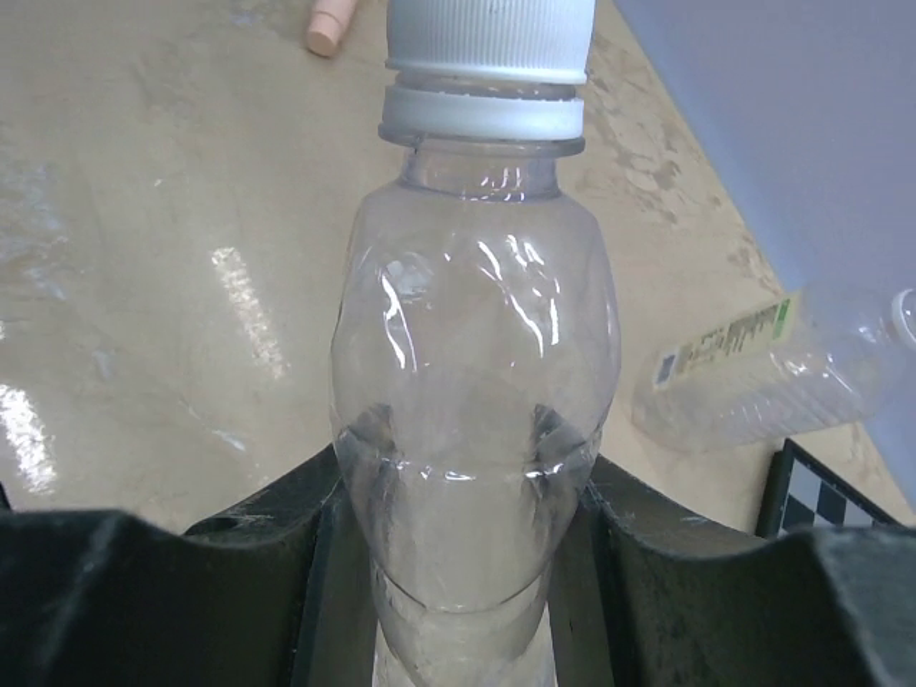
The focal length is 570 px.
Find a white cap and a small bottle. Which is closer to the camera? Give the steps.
White cap: pixel (523, 42), depth ≈ 7.1 cm
Small bottle: pixel (816, 358), depth ≈ 35.0 cm
Compare the depths: 7.1 < 35.0
Closer to the camera: white cap
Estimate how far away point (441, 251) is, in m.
0.082
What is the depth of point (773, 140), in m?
0.613
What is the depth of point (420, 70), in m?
0.076
